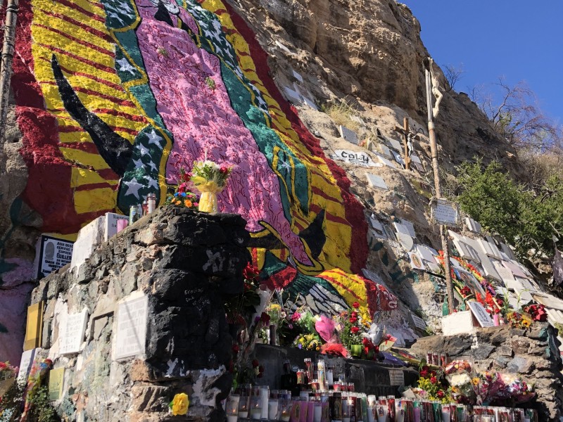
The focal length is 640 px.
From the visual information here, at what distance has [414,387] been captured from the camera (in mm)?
8297

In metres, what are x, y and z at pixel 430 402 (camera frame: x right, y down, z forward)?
(1.64, 2.12, 7.10)

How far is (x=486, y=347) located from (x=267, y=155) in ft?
22.9

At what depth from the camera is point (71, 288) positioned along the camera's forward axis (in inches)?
255

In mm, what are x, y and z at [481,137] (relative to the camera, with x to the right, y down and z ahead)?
(8792, -3229, 28203)

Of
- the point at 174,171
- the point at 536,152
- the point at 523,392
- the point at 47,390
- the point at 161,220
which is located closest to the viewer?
the point at 161,220

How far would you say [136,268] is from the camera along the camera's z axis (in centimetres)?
503

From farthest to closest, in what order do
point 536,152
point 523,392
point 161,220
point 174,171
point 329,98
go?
point 536,152
point 329,98
point 174,171
point 523,392
point 161,220

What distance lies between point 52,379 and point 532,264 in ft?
59.2

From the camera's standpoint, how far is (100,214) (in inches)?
394

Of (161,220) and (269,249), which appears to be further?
(269,249)

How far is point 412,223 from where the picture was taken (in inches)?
673

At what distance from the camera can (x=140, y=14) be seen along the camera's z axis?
15.3 metres

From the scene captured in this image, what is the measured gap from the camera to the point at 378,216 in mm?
16281

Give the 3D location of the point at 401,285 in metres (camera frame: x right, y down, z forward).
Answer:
(2.75, 1.72, 14.74)

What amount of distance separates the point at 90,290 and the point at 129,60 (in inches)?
353

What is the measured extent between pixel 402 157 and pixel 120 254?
54.9 ft

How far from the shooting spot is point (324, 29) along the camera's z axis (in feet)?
77.0

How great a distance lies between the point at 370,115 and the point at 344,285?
38.3 ft

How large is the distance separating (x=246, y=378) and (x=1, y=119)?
12.5ft

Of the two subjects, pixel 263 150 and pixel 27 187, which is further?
pixel 263 150

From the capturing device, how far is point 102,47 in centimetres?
1337

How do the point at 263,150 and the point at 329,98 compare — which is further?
the point at 329,98
